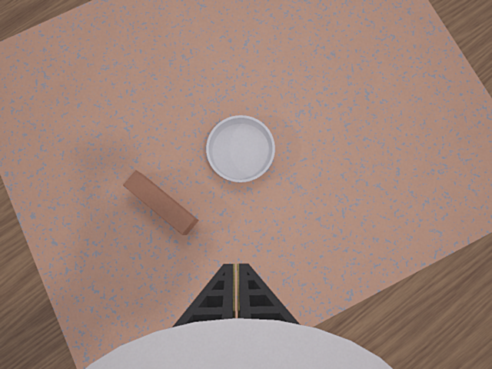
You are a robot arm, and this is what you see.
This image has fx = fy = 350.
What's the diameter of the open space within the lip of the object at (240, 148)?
~6 centimeters

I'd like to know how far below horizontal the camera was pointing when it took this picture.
~81 deg

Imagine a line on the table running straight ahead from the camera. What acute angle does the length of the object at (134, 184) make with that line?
~46 deg

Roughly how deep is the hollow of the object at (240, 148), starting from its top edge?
~1 centimeter

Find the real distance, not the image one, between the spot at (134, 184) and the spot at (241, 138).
~10 centimeters

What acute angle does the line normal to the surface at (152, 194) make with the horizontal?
~90 deg

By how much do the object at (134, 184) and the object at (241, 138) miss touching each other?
~4 centimeters

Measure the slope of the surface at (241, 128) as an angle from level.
~0 deg

